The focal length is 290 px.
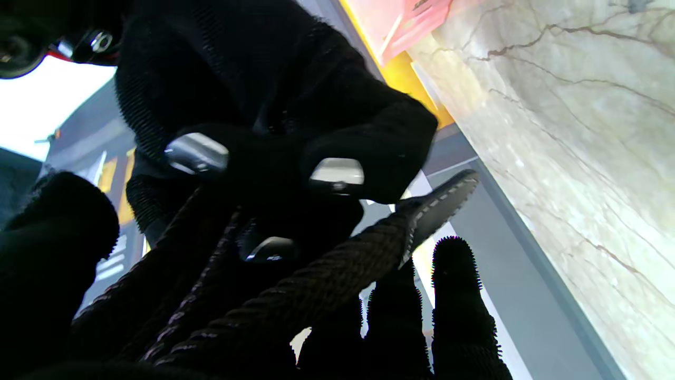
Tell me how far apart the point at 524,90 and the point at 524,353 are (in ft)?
0.967

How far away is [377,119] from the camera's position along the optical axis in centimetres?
8.4

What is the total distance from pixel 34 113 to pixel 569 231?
5.149 ft

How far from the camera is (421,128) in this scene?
8.5 cm

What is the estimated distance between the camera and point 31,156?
1.141 metres

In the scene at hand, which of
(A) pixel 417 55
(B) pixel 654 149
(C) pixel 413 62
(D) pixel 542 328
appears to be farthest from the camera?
(C) pixel 413 62

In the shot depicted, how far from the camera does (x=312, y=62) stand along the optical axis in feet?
0.338

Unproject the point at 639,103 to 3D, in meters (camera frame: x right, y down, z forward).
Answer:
(0.145, -0.045, 0.132)

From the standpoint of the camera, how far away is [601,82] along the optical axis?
0.148 meters

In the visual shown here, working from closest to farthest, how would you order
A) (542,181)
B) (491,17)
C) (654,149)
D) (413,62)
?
(654,149), (491,17), (542,181), (413,62)

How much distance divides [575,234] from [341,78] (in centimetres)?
28.2

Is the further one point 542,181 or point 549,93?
point 542,181

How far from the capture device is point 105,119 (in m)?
0.928

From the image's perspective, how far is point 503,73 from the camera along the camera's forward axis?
0.801 feet

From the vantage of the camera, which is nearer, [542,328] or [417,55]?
[542,328]

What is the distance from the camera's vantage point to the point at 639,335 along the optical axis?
23.2 cm

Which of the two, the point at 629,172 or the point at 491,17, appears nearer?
the point at 629,172

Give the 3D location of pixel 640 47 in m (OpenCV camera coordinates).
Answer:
(0.132, -0.065, 0.119)

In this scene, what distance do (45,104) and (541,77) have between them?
146.9 cm

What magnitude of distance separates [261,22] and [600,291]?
0.352 m

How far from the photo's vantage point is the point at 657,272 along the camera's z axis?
17.6cm

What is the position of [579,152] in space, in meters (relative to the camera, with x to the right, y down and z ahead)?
(0.172, -0.032, 0.197)

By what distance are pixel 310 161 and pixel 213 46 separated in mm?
65
